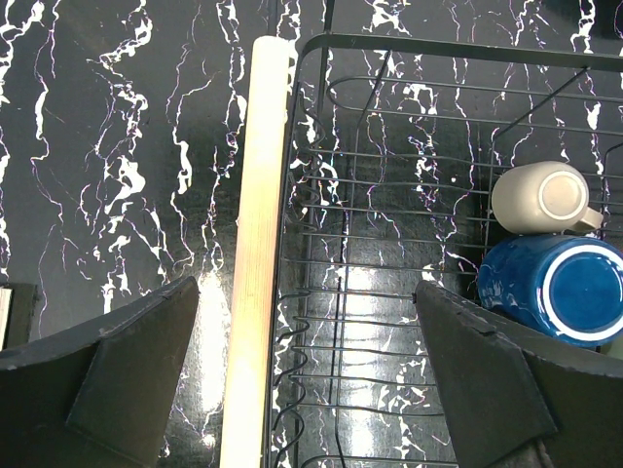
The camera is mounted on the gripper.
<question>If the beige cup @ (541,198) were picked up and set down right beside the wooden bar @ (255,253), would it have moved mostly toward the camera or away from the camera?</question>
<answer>Toward the camera</answer>
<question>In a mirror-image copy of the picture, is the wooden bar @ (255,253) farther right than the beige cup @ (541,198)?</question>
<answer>Yes</answer>
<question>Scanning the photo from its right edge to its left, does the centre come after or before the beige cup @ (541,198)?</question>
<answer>After</answer>
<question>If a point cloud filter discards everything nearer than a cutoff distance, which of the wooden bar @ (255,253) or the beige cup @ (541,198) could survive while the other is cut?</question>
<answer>The beige cup</answer>
